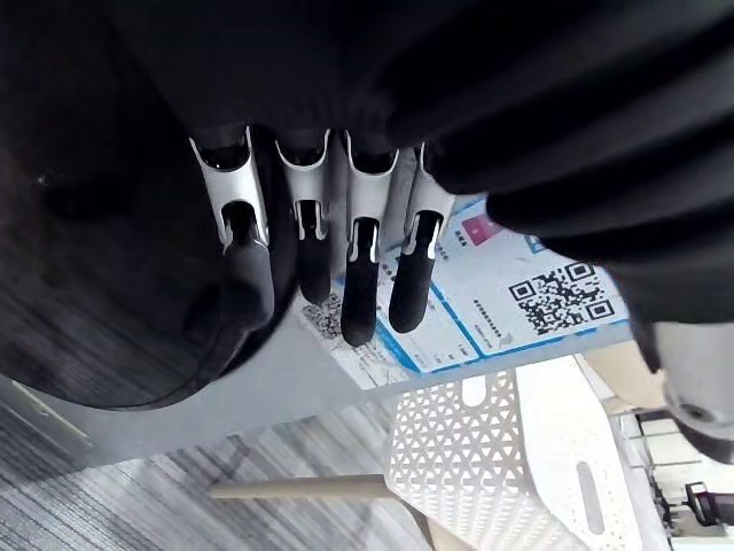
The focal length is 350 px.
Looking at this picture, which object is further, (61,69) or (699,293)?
(61,69)

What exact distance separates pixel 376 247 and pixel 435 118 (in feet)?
0.205

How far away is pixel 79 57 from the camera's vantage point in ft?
0.424

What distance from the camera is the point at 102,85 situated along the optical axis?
134 mm

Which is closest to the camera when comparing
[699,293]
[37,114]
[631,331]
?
[699,293]

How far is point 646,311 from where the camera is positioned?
79mm

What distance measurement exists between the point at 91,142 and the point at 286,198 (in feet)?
0.306

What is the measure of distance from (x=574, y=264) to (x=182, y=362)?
0.202 meters

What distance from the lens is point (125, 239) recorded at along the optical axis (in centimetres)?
17.0

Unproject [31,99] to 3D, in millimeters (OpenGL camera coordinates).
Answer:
(-142, 77, -141)

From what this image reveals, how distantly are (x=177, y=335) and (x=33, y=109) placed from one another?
11.8cm

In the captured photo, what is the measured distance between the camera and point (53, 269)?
0.186 meters

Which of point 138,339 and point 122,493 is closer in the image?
point 138,339

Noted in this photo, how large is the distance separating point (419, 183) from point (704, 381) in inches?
4.18

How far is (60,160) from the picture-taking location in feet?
0.507

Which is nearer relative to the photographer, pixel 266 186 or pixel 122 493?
pixel 266 186

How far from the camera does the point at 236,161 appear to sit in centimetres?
9.5

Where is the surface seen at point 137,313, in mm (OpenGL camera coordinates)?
(-131, -15, -192)

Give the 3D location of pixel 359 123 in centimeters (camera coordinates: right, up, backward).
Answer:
(-0.3, 3.2, -6.8)

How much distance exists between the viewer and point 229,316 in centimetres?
10.5

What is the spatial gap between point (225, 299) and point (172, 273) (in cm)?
9.2

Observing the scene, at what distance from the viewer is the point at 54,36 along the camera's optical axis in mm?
126

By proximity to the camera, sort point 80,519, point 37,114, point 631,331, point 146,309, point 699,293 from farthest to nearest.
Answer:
point 80,519
point 146,309
point 37,114
point 631,331
point 699,293
